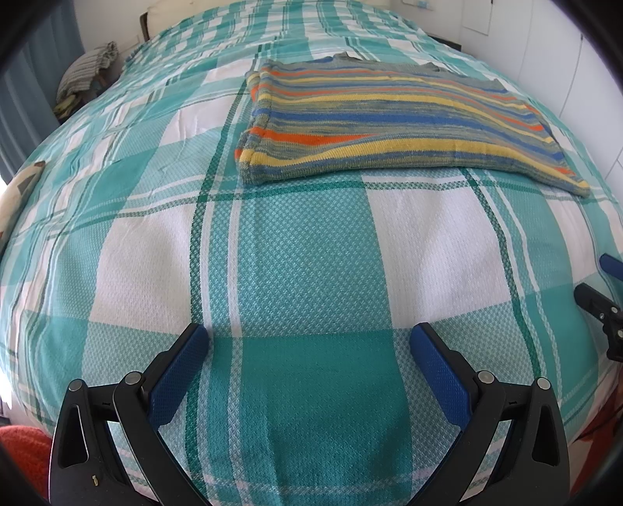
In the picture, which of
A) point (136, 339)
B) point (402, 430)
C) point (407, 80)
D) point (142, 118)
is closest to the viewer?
point (402, 430)

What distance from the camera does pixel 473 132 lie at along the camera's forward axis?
14.4 centimetres

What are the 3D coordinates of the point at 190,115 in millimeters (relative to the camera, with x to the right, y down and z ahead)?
(-126, -152, 201)

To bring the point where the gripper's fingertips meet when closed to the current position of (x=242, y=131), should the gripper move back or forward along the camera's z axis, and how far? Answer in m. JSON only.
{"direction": "forward", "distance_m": 0.039}

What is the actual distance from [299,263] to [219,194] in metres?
0.066

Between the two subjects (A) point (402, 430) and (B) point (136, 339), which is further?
(B) point (136, 339)

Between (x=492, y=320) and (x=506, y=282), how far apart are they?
2.4 cm

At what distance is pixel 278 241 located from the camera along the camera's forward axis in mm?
112

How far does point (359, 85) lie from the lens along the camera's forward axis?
193 millimetres

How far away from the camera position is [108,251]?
11.7 cm

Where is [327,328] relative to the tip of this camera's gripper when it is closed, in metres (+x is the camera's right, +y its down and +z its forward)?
(0.008, -0.007, -0.039)

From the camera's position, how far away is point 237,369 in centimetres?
8.6

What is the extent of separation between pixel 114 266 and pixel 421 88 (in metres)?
0.302

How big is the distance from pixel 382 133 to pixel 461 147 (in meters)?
0.057

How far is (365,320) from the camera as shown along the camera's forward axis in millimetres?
92

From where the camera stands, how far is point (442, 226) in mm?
110

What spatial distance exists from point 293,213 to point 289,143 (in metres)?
0.053

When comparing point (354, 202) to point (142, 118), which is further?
point (142, 118)

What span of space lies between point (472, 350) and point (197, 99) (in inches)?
13.32

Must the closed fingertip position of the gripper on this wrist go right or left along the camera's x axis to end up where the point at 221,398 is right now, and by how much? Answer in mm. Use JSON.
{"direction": "left", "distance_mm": 34}

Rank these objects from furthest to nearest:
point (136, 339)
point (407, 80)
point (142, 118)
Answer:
point (142, 118) > point (407, 80) > point (136, 339)

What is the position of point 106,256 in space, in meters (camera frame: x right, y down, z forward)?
(-0.131, -0.001, 0.115)

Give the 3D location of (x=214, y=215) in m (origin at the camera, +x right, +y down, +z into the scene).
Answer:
(-0.051, -0.023, 0.122)

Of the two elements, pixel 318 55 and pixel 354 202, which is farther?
pixel 318 55

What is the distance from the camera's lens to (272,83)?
0.621ft

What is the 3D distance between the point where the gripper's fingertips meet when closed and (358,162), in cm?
9.5

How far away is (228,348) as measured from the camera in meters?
0.090
